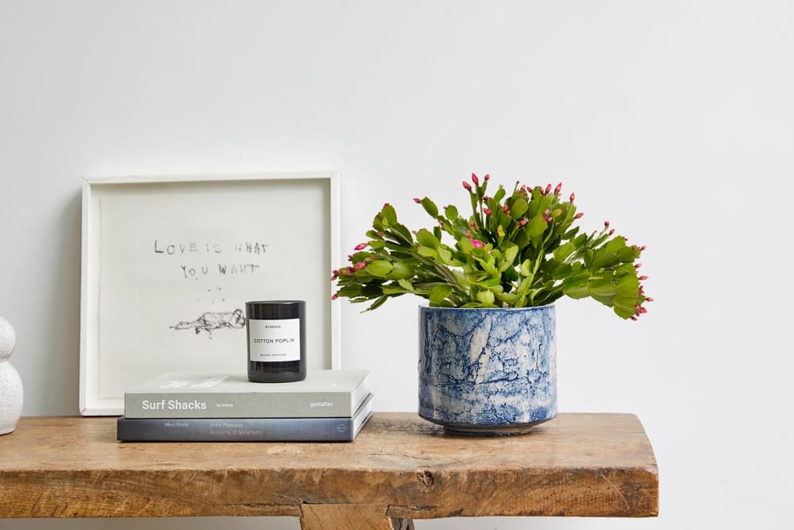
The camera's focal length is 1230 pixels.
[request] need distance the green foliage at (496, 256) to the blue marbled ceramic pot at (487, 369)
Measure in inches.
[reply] 4.9 in or so.
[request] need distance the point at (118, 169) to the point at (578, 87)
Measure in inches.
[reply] 24.2 in or so.
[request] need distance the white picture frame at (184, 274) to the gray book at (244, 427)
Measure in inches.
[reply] 12.2 in or so.
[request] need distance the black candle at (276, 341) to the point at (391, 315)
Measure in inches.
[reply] 9.2 in or so.
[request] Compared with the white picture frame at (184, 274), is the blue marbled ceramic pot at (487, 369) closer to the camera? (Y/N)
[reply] Y
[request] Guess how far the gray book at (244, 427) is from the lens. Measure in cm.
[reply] Around 137.5 cm.
